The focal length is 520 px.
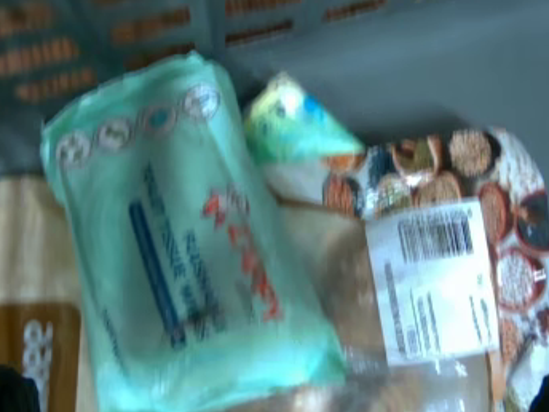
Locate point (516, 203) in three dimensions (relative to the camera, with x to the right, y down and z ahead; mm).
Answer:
(82, -1, 174)

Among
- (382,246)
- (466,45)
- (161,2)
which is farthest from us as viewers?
(466,45)

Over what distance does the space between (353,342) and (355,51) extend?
118mm

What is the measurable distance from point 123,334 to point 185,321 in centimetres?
2.0

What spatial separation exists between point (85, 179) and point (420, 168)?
11.3 cm

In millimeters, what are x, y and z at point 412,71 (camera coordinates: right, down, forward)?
(58, -57, 220)

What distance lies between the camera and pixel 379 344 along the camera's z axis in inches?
6.48

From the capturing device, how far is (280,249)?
6.31 inches

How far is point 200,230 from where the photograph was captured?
157mm

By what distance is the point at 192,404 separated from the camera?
154 mm

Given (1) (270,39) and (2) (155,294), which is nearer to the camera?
(2) (155,294)

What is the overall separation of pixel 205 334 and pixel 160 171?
54mm

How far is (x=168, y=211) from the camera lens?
161mm

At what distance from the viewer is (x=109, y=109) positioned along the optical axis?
0.179m

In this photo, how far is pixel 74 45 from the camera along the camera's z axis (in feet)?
0.505

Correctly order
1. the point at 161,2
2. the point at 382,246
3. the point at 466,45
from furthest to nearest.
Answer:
the point at 466,45, the point at 382,246, the point at 161,2

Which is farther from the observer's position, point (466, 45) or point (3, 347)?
point (466, 45)

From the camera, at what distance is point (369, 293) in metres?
0.168

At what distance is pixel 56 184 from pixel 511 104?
0.187 m

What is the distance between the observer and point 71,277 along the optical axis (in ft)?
0.560

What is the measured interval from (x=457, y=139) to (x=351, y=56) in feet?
0.200

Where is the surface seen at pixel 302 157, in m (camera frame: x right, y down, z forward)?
(0.010, -0.017, 0.181)

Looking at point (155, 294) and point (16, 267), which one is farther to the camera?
point (16, 267)
